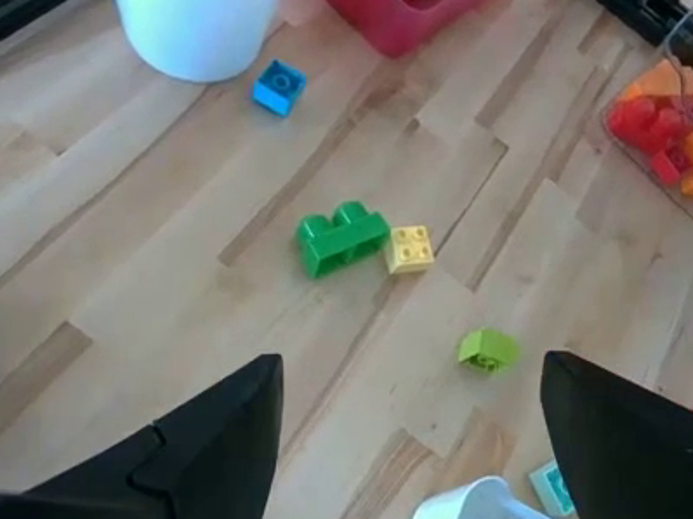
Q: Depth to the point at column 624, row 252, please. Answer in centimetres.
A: From where the picture was taken, the point at column 624, row 252 is about 52.3 centimetres away.
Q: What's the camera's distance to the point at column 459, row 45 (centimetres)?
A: The point at column 459, row 45 has a depth from the camera of 56.6 centimetres.
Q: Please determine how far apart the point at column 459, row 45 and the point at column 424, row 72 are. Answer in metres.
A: The real-world distance between the point at column 459, row 45 and the point at column 424, row 72 is approximately 0.059 metres.
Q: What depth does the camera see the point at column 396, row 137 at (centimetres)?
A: Measured from the camera, the point at column 396, row 137 is 50.0 centimetres away.
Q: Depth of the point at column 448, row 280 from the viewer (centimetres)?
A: Measured from the camera, the point at column 448, row 280 is 45.7 centimetres away.
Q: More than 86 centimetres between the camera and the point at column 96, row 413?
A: No
